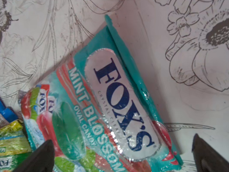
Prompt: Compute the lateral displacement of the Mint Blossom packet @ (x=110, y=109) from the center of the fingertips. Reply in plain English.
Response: Estimate: 0.4 in left.

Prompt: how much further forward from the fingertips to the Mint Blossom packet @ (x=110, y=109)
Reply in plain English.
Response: 1.3 in ahead.

